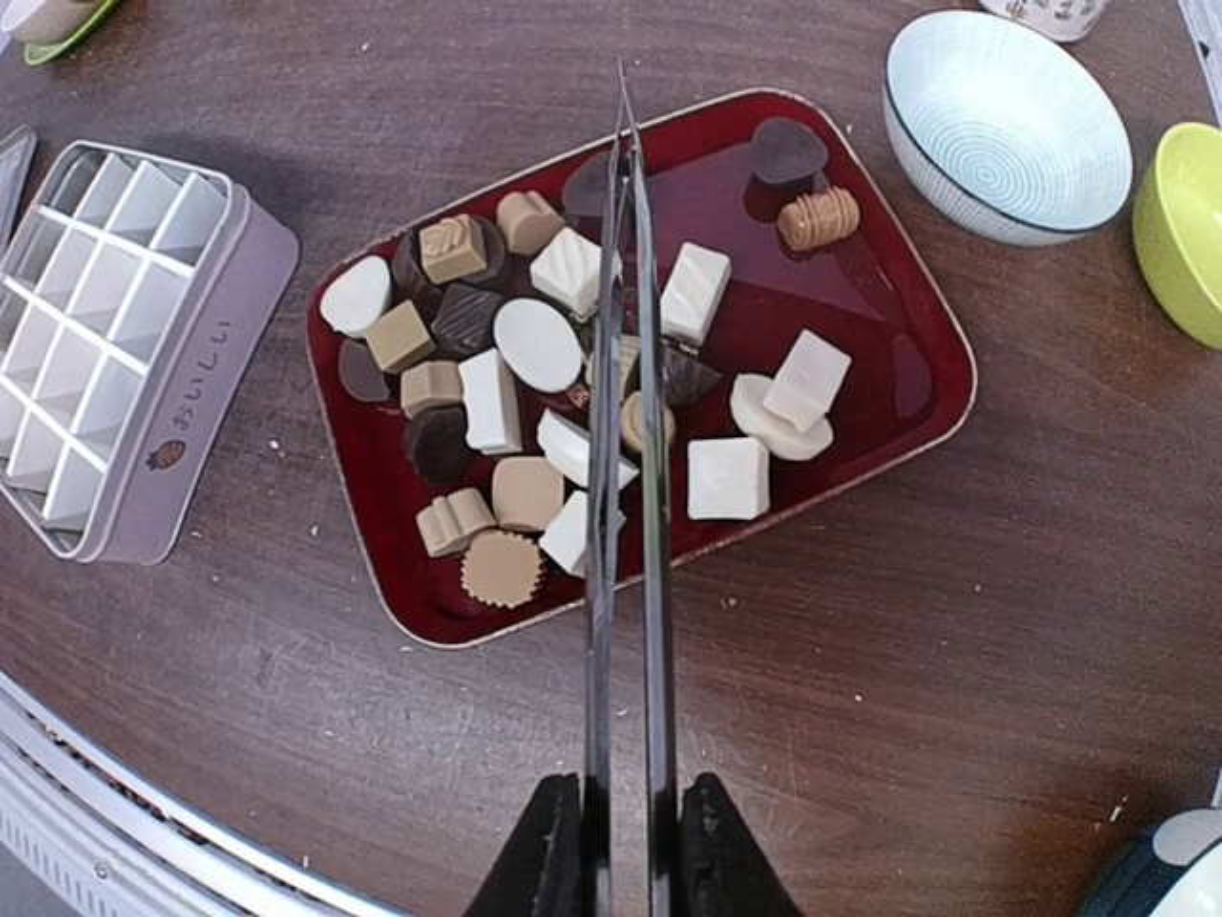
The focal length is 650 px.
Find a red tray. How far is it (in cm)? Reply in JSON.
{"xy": [867, 295], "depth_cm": 24.3}
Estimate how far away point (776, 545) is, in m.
0.234
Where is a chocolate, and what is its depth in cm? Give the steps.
Location: (434, 440)
Opposite edges: (408, 454), (464, 441)
Span in pixels = sqrt((464 - 408)^2 + (454 - 441)^2) = 57 px
True span: about 2.1 cm
Distance = focal length * true span / span in pixels = 650 * 2.1 / 57 = 23.9 cm
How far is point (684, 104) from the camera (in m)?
0.270
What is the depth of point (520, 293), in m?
0.255
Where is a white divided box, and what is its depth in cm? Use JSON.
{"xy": [121, 249], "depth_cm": 23.6}
